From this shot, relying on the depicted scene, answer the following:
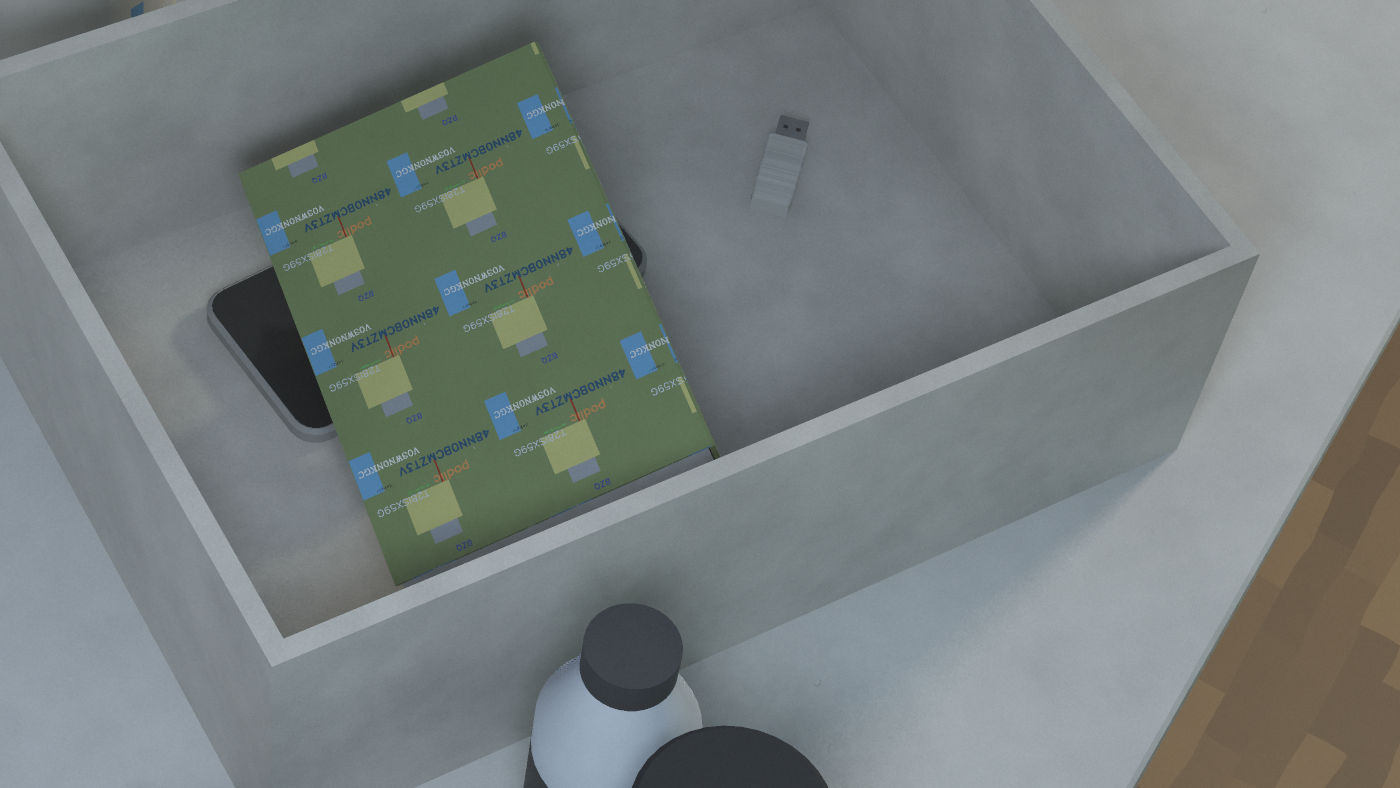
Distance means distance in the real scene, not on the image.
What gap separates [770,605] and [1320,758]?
1052 mm

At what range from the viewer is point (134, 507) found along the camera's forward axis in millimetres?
1014

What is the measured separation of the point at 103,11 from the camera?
1.136 meters

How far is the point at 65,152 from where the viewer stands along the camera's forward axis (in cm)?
109.5

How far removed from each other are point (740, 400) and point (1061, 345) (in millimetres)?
155

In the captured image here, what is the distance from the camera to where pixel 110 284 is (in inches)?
45.13

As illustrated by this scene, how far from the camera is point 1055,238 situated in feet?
3.846

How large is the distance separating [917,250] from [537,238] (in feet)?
0.653

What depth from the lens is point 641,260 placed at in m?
1.173

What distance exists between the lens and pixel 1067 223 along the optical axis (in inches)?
45.69

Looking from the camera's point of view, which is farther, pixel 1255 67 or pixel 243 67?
pixel 1255 67

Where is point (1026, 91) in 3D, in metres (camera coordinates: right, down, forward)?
(0.123, -0.114, 1.153)

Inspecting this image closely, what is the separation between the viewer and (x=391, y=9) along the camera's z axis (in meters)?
1.130

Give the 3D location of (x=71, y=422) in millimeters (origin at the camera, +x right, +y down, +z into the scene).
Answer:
(-217, 10, 1055)

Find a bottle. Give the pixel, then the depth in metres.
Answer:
(611, 703), 0.910 metres

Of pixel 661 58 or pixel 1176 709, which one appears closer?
pixel 1176 709

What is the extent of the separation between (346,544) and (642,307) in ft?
0.467

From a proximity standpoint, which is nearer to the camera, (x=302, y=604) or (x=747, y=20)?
(x=302, y=604)
